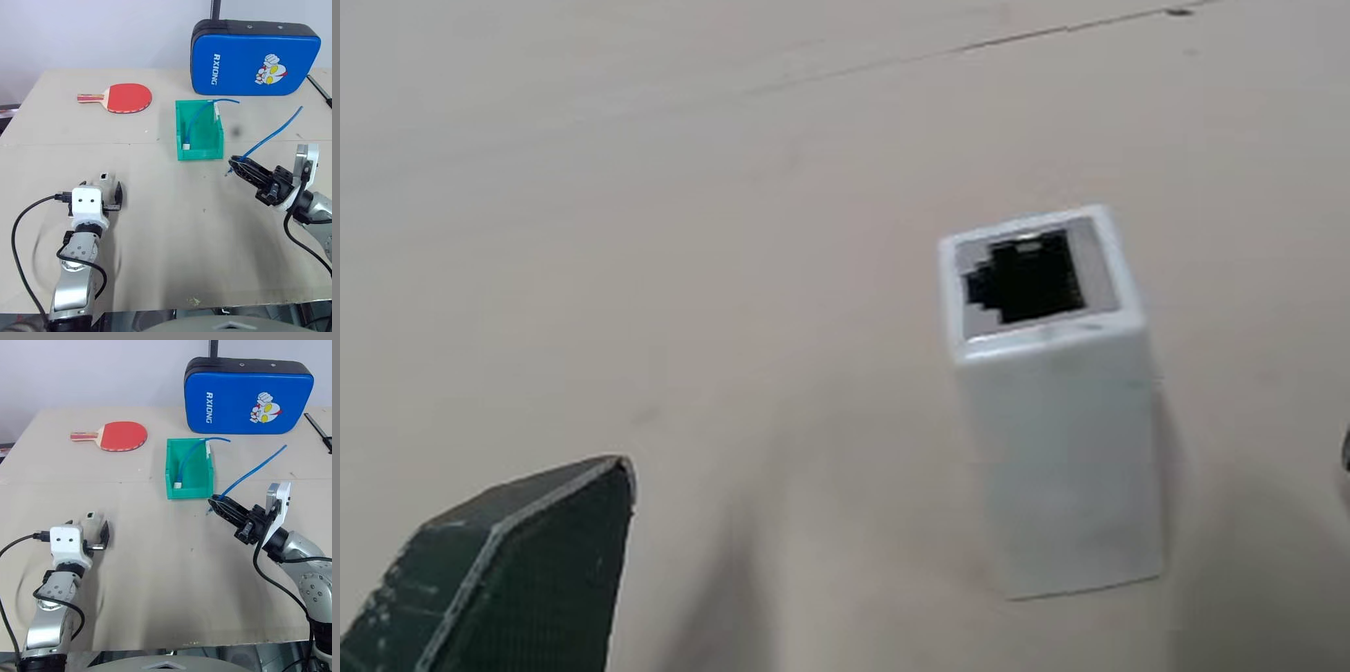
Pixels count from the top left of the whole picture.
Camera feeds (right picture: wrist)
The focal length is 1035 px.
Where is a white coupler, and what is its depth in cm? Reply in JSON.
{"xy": [1050, 393], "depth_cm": 9.4}
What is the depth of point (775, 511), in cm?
13.1
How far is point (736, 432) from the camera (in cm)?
14.4
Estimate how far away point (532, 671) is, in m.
0.074
